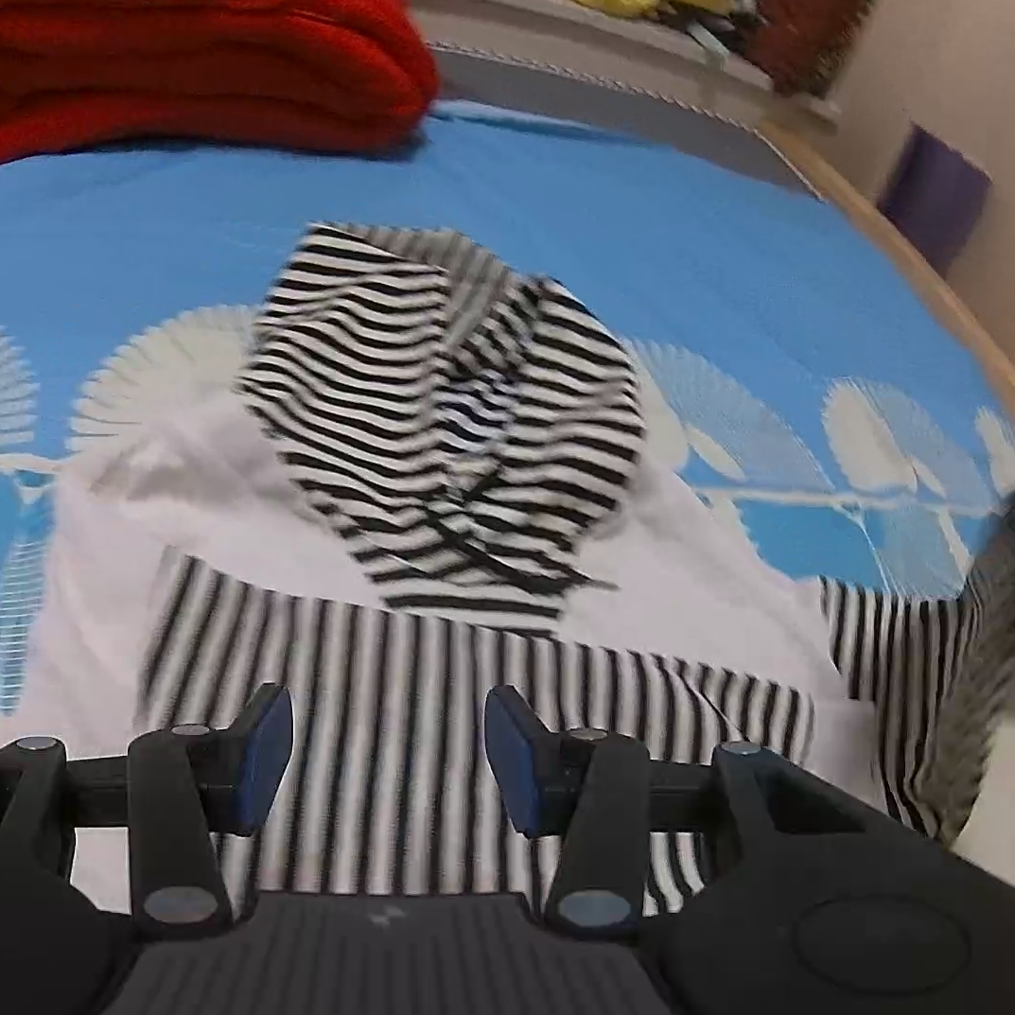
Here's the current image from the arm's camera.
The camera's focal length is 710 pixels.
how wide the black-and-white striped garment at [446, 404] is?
About 252 mm across.
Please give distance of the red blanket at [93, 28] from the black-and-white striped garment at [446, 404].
About 495 mm.
